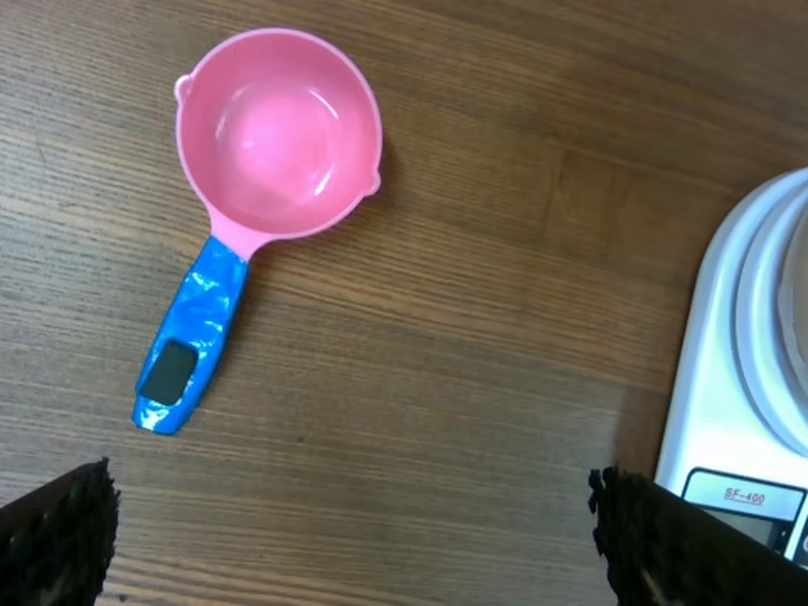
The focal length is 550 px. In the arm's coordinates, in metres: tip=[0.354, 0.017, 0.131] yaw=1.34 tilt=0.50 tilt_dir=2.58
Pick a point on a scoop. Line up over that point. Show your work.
Scoop: at (278, 120)
Where the gripper would land: (307, 386)
Error right in the image ≈ -0.014 m
Error up in the image ≈ 0.111 m
Image right, in the arm's axes = (cos(yaw), sin(yaw)) = (cos(1.34), sin(1.34)) = (0.229, 0.973)
Image up, in the arm's axes = (-sin(yaw), cos(yaw)) = (-0.973, 0.229)
Move = error right * image right + error up * image up = -0.014 * (0.229, 0.973) + 0.111 * (-0.973, 0.229) = (-0.111, 0.012) m
New position = tip + move = (0.354, 0.017) + (-0.111, 0.012) = (0.243, 0.029) m
Length of the move = sqrt((-0.111)^2 + 0.012^2) = 0.112 m
Lined up before moving (within 0.02 m)? 0.112 >= 0.02, so no
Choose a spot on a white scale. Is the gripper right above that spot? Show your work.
White scale: at (758, 463)
Where the gripper would land: (307, 386)
Error right in the image ≈ 0.211 m
Error up in the image ≈ -0.037 m
Image right, in the arm's axes = (cos(yaw), sin(yaw)) = (cos(1.34), sin(1.34)) = (0.229, 0.973)
Image up, in the arm's axes = (-sin(yaw), cos(yaw)) = (-0.973, 0.229)
Move = error right * image right + error up * image up = 0.211 * (0.229, 0.973) + (-0.037) * (-0.973, 0.229) = (0.084, 0.197) m
New position = tip + move = (0.354, 0.017) + (0.084, 0.197) = (0.438, 0.214) m
Length of the move = sqrt(0.084^2 + 0.197^2) = 0.214 m
Lined up (within 0.02 m)? 0.214 >= 0.02, so no
